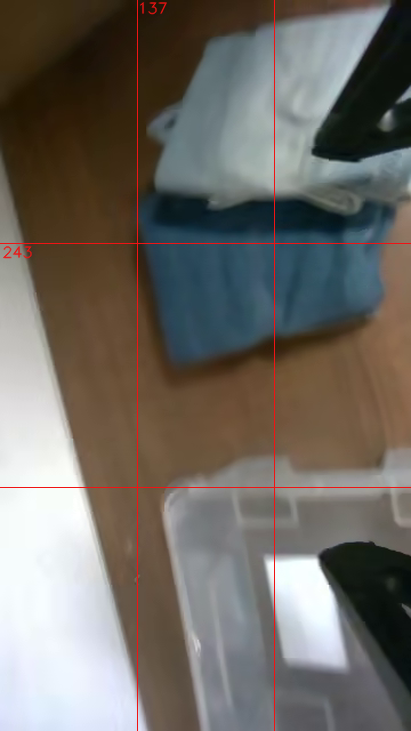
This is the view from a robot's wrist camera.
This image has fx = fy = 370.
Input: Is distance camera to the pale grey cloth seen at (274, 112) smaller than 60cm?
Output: yes
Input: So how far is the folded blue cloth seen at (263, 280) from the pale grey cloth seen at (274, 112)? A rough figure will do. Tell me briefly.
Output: The distance is about 15cm.
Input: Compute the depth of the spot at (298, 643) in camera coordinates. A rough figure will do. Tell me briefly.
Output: The depth is 43cm.
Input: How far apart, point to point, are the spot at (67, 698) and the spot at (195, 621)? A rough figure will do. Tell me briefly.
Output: Looks like 24cm.
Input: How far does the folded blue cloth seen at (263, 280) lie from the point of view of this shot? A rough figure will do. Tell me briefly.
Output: Estimated at 36cm.
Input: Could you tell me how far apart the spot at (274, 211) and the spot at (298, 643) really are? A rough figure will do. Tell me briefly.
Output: I'd say 48cm.
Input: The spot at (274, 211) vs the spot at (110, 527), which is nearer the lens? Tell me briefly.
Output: The spot at (274, 211), by the look of it.
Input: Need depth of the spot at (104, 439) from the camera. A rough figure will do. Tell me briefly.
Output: That's 52cm.
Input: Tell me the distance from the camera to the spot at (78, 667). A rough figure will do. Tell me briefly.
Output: 46cm from the camera.
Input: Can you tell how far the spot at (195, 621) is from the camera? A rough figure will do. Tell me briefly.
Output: 35cm or so.
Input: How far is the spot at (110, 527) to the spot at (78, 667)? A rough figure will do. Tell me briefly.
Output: Approximately 17cm.
